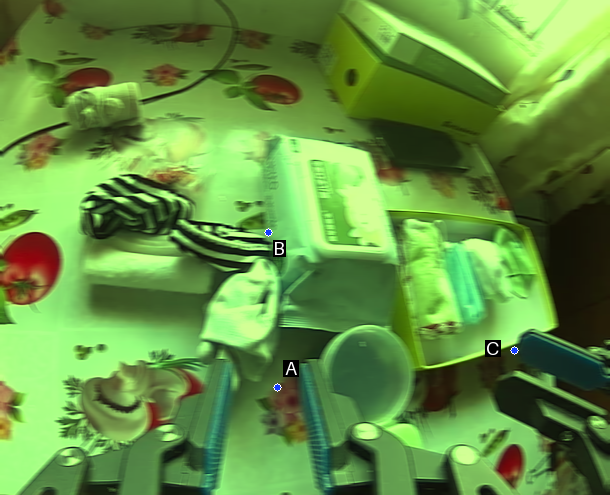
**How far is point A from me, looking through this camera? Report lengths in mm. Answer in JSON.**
{"value_mm": 237}

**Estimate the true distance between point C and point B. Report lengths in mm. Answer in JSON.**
{"value_mm": 342}

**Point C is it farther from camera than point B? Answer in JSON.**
{"value": true}

